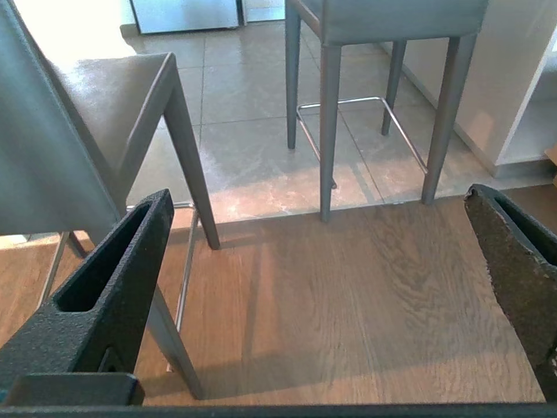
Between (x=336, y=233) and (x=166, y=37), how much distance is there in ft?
6.001

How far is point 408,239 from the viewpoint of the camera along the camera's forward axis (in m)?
1.074

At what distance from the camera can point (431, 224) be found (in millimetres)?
1111

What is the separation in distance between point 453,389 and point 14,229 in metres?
0.833

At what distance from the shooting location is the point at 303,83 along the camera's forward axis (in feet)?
5.921

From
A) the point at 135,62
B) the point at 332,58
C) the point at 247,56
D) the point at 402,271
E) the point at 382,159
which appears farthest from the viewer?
the point at 247,56

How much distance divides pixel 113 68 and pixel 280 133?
0.899m

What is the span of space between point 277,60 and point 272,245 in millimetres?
1268

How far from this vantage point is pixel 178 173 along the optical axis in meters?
1.342

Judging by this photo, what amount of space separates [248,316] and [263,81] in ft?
4.129

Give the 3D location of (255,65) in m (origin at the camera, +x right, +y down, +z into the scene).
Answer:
(-0.120, -0.744, 1.951)

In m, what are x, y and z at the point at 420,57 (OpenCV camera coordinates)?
(0.619, -0.658, 1.594)

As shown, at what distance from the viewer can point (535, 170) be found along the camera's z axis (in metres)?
1.249

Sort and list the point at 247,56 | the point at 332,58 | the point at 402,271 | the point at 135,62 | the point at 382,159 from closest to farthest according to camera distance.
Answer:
the point at 135,62 < the point at 332,58 < the point at 402,271 < the point at 382,159 < the point at 247,56

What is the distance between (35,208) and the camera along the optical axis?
395mm

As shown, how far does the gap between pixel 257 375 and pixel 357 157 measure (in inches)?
33.43

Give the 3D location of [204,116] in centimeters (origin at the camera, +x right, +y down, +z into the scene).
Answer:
(-31.6, -39.5, 161.5)

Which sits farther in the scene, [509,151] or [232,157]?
[232,157]

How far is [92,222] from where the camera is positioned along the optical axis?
0.423m

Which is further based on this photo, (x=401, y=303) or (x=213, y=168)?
(x=213, y=168)

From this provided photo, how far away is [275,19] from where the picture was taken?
242.2 centimetres

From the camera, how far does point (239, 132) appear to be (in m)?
1.516
